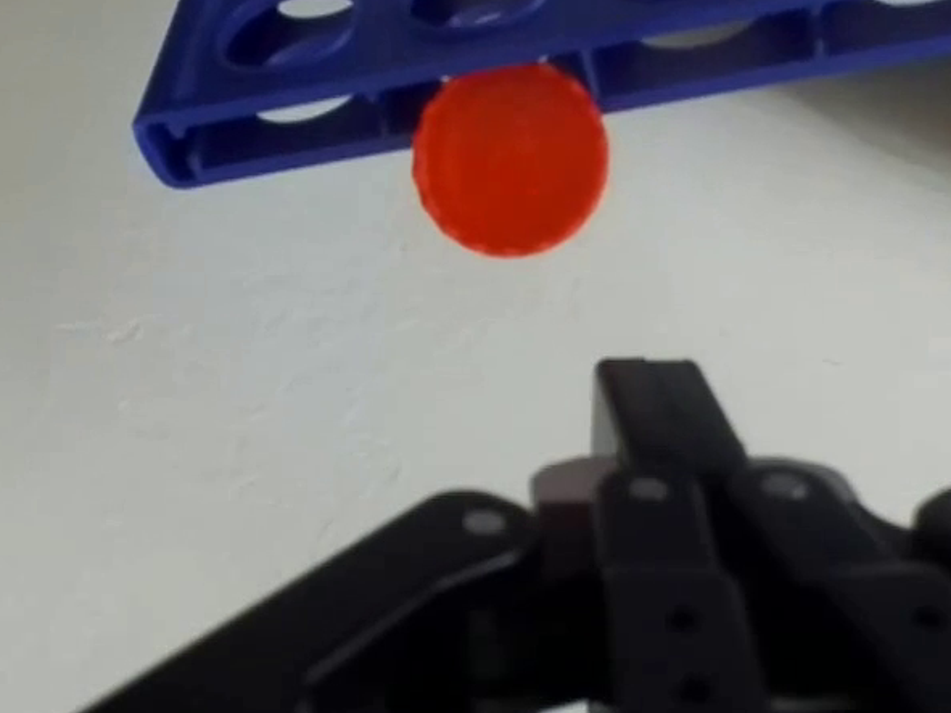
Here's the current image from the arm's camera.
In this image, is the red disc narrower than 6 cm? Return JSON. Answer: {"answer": true}
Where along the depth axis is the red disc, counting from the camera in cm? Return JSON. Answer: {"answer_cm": 18.8}
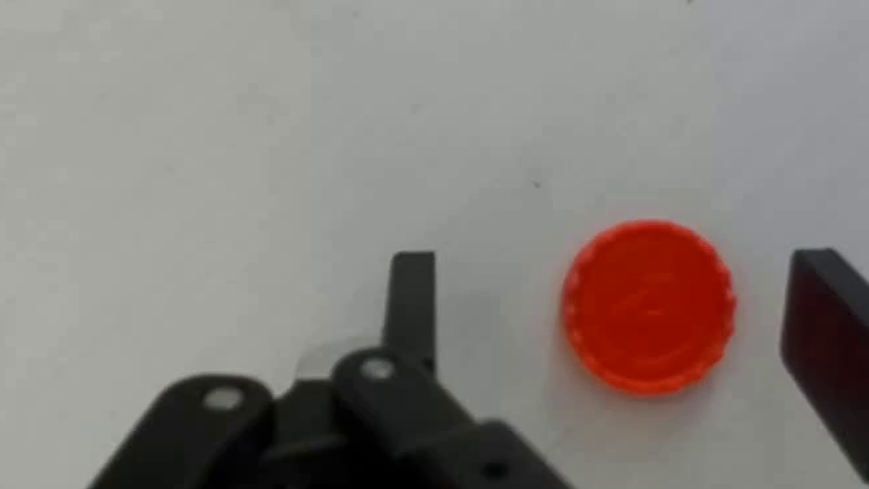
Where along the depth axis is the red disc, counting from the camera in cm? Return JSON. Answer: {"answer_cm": 17.8}
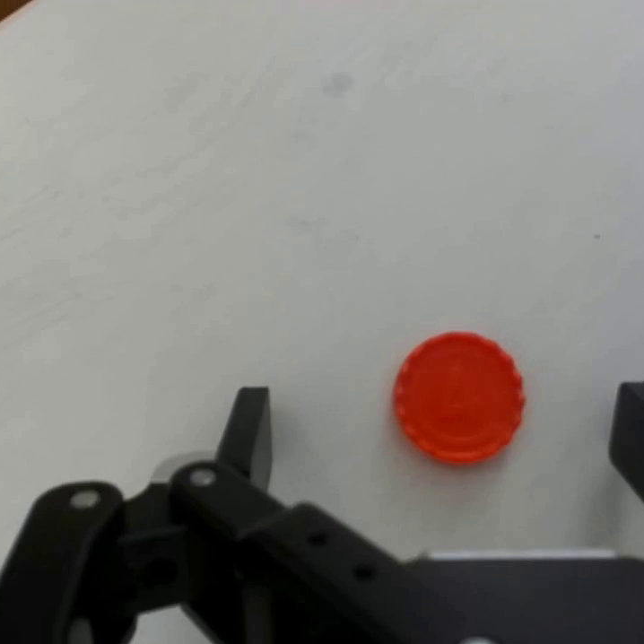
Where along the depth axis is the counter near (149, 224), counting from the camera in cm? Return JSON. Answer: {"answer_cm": 16.3}
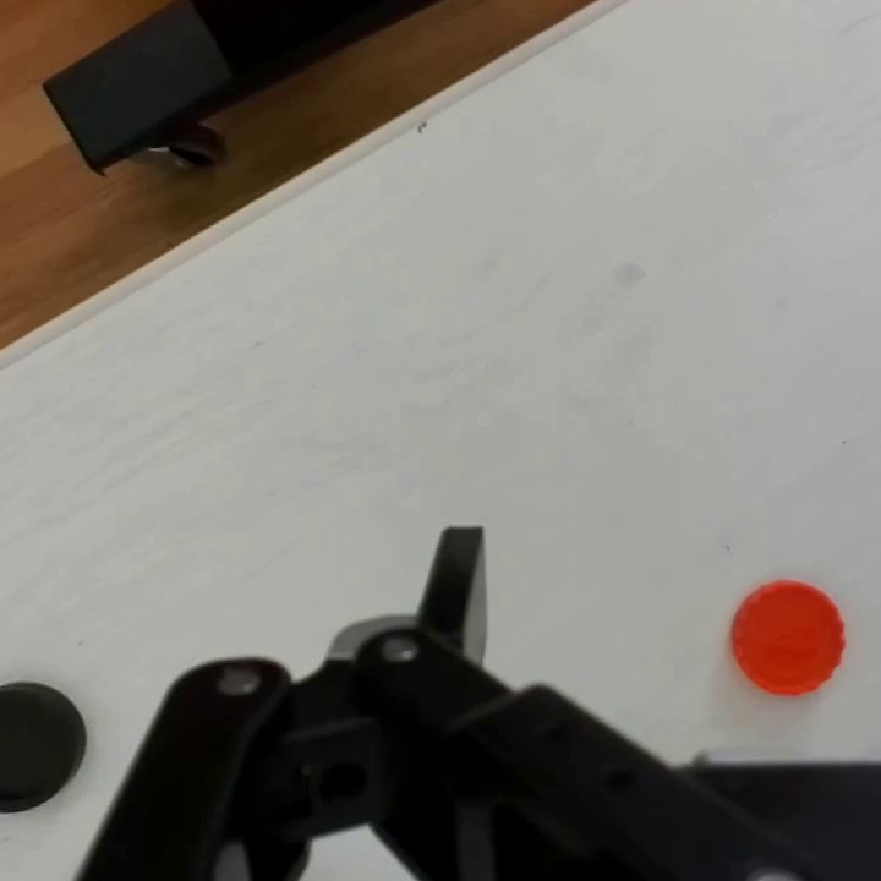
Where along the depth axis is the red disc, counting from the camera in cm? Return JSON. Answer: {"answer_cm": 25.4}
